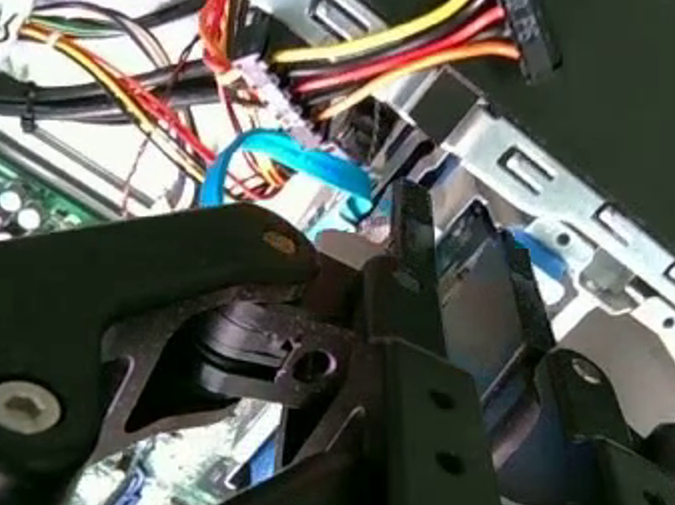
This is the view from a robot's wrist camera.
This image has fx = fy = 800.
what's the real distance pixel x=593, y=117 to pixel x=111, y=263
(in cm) 9.7 cm
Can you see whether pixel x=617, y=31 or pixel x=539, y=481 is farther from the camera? pixel x=617, y=31
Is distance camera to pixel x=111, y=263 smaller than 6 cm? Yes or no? no
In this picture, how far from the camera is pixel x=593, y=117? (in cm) 14.9 cm
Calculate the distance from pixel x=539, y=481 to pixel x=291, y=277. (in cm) 4.4 cm
